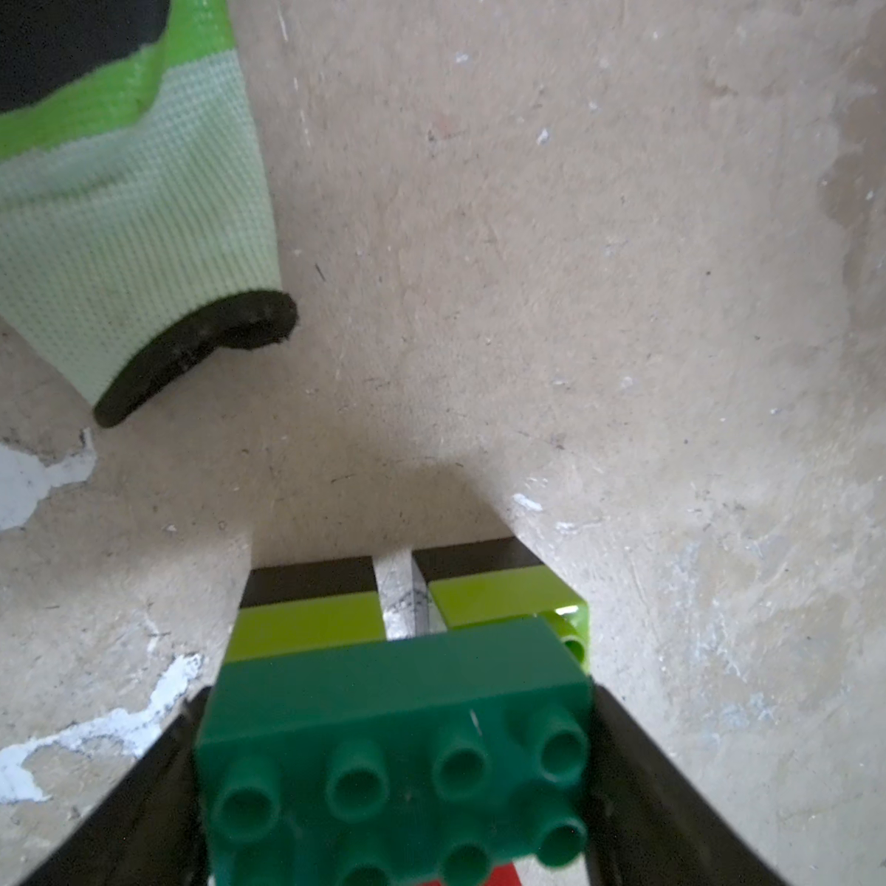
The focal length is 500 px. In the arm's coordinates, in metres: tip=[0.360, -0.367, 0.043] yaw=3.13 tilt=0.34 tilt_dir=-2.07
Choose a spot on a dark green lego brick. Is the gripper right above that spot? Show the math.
Dark green lego brick: at (392, 764)
Where the gripper would land: (408, 716)
Offset right in the picture ≈ -0.006 m
Offset up in the picture ≈ 0.005 m, after correcting for the viewing angle (in raw pixels, the point is below the landing spot)
Picture right, in the arm's axes = (cos(yaw), sin(yaw)) = (cos(3.13), sin(3.13)) = (-1.000, 0.012)
Picture up, in the arm's axes = (-sin(yaw), cos(yaw)) = (-0.012, -1.000)
Move = offset right · picture right + offset up · picture up = -0.006 · (-1.000, 0.012) + 0.005 · (-0.012, -1.000) = (0.006, -0.005) m
Goal = tip + move = (0.360, -0.367) + (0.006, -0.005) = (0.366, -0.372) m
Distance to move = √(0.006² + (-0.005)²) = 0.008 m
Lined up (within 0.02 m)? 0.008 < 0.02, so yes
